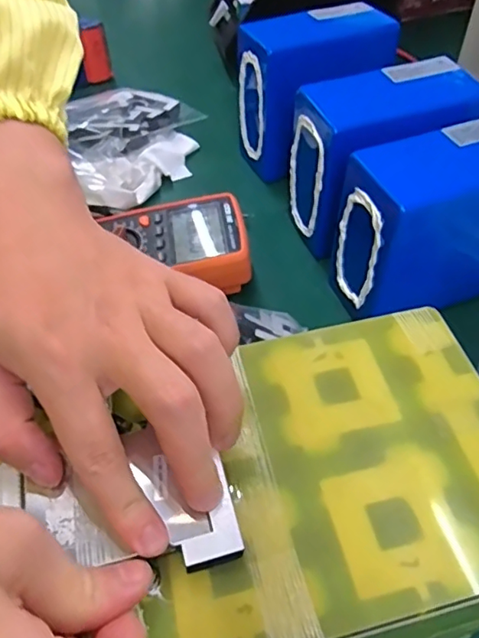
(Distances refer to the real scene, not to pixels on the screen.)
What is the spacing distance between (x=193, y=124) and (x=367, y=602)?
1.915 feet

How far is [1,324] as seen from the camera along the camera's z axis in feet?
0.677

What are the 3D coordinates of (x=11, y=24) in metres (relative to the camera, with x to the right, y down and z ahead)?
(-0.106, -0.137, 0.255)

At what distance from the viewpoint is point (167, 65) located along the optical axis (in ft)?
3.158

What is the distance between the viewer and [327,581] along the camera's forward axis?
0.688 ft

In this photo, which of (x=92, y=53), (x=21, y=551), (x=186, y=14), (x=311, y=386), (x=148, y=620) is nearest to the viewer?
(x=21, y=551)

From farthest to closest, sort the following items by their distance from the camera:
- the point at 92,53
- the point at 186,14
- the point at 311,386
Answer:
the point at 186,14 → the point at 92,53 → the point at 311,386

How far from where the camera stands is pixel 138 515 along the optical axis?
0.205 m

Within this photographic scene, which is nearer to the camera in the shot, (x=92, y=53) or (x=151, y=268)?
(x=151, y=268)

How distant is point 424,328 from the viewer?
0.287m

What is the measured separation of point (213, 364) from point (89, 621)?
3.86 inches

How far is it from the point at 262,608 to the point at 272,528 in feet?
0.100

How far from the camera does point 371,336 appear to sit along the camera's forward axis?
28.3 cm

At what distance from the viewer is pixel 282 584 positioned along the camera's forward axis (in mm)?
210

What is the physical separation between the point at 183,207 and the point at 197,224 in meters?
0.032

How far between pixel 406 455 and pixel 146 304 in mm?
134

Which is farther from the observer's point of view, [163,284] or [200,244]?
[200,244]

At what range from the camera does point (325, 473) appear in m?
0.238

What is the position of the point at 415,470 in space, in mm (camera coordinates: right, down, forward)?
(78, 67, 238)

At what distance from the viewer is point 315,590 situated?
208 mm

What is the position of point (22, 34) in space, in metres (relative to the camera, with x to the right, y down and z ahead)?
(-0.102, -0.134, 0.257)

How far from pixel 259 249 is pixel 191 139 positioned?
0.194m
